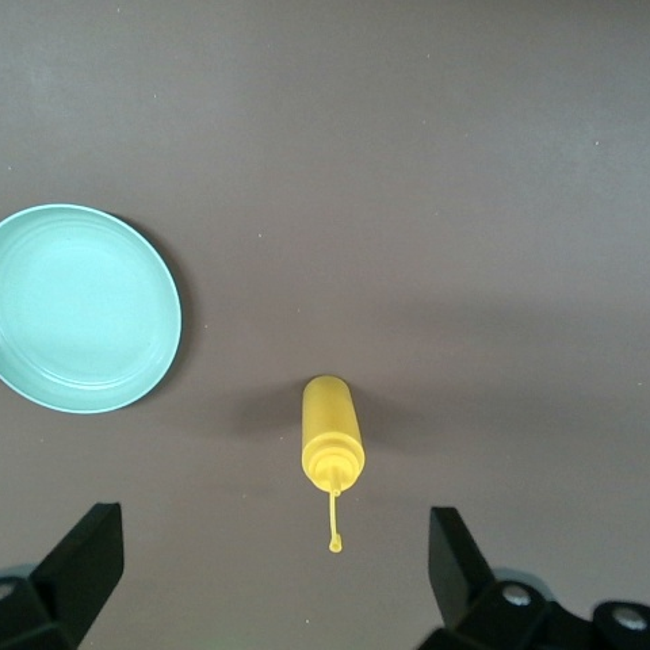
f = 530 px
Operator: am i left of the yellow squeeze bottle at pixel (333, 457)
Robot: yes
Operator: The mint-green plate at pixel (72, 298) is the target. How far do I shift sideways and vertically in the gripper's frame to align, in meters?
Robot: left by 0.217, up by 0.048
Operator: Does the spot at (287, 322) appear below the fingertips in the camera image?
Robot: no
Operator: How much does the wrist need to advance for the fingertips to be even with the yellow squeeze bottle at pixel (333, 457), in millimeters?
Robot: 211
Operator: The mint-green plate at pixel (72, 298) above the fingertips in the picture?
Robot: yes
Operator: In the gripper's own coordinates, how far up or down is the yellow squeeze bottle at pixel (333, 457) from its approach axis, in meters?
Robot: down by 0.059
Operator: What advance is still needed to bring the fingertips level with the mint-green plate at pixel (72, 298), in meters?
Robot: 0.343
